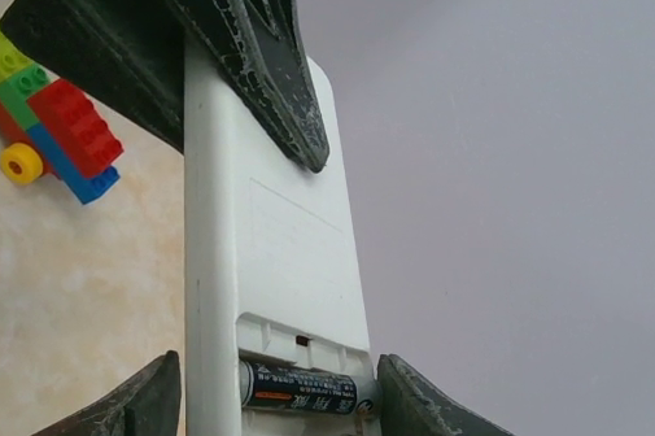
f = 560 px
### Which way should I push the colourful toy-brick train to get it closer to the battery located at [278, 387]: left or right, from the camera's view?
right

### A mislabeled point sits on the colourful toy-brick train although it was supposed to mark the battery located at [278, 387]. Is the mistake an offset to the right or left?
left

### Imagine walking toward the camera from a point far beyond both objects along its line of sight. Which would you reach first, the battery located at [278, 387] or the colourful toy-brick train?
the colourful toy-brick train

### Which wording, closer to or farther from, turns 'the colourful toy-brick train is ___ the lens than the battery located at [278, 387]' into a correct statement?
farther from

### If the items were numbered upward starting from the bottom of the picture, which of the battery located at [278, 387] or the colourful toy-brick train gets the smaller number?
the battery

